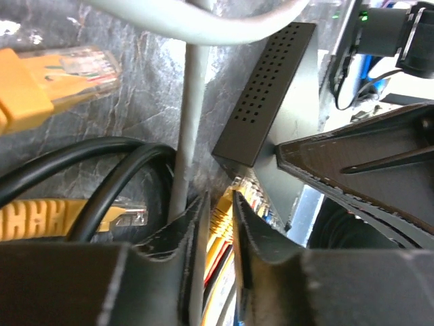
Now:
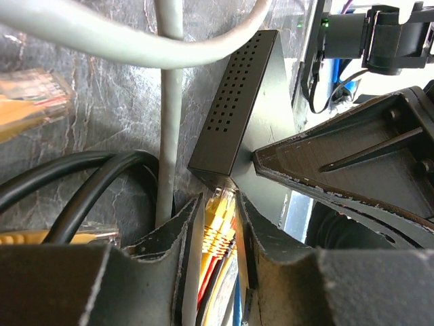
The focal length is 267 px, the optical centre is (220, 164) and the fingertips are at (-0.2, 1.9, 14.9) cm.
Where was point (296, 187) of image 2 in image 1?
[315, 185]
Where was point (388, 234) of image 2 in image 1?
[401, 242]
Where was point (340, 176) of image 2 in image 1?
[361, 179]
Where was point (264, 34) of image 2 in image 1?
[302, 26]
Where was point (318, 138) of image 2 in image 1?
[344, 139]
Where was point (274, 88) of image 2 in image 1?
[305, 83]
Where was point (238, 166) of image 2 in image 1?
[261, 158]
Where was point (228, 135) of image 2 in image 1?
[254, 126]
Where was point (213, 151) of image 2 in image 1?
[239, 140]
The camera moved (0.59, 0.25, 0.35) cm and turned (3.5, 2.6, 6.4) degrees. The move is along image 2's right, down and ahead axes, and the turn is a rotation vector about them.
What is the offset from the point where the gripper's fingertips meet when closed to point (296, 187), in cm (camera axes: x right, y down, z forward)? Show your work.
Same point in image 1: (315, 185)
Lens distortion: small
With the camera's turn undone = (315, 185) rotated by (-3.5, -2.6, -6.4) degrees = (305, 191)
Parallax in x = 305 − 296 = 9 px, too small to triangulate
Depth ≈ 14.3 cm
Right of the camera = (x − centre x) × depth / focal length = (296 − 220) × 14.3 / 267 = 4.1 cm
Down from the camera = (y − centre y) × depth / focal length = (187 − 164) × 14.3 / 267 = 1.2 cm
From the fingertips = (right, down, depth) − fingertips = (4.1, 1.2, 14.3) − (-0.2, 1.9, 14.9) = (4.3, -0.7, -0.6) cm
If I closed now, would that point be between the fingertips? maybe
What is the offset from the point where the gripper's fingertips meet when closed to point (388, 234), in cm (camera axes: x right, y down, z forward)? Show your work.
Same point in image 1: (401, 242)
Lens distortion: small
With the camera's turn undone = (401, 242) rotated by (-3.5, -2.6, -6.4) degrees = (395, 237)
Parallax in x = 395 − 388 = 7 px, too small to triangulate
Depth ≈ 13.6 cm
Right of the camera = (x − centre x) × depth / focal length = (388 − 220) × 13.6 / 267 = 8.6 cm
Down from the camera = (y − centre y) × depth / focal length = (234 − 164) × 13.6 / 267 = 3.6 cm
From the fingertips = (right, down, depth) − fingertips = (8.6, 3.6, 13.6) − (-0.2, 1.9, 14.9) = (8.8, 1.7, -1.3) cm
If I closed now, would that point be between the fingertips? no
